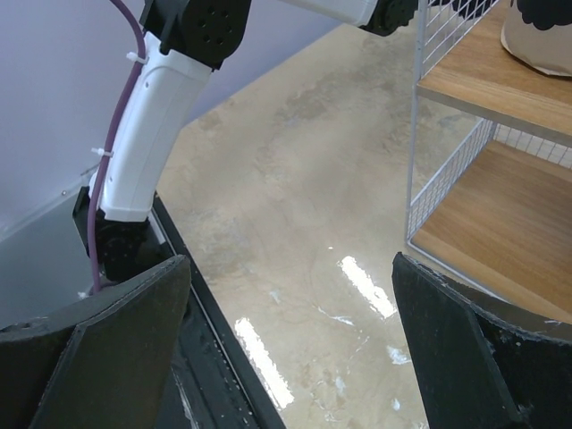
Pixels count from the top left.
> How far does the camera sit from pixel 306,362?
39.9 cm
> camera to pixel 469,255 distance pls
40.0 cm
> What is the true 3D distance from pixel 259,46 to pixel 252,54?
2.1 cm
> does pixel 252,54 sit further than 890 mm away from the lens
no
